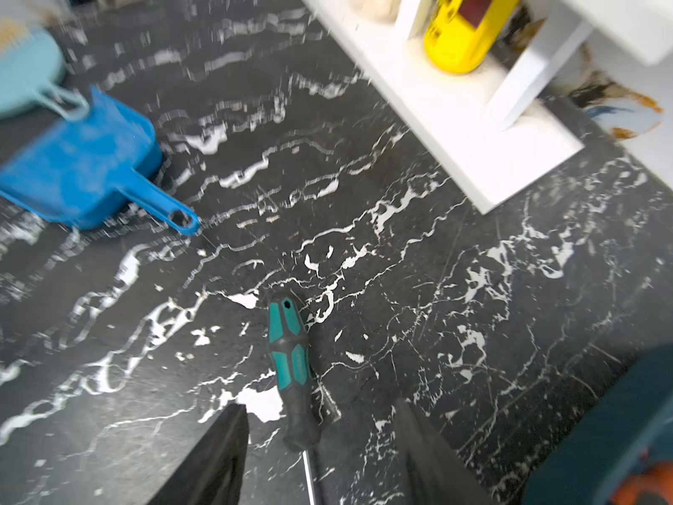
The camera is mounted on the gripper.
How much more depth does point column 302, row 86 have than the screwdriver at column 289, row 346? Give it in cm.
12.7
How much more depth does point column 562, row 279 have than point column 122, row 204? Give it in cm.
4.6
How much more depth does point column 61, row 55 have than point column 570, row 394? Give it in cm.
3.9
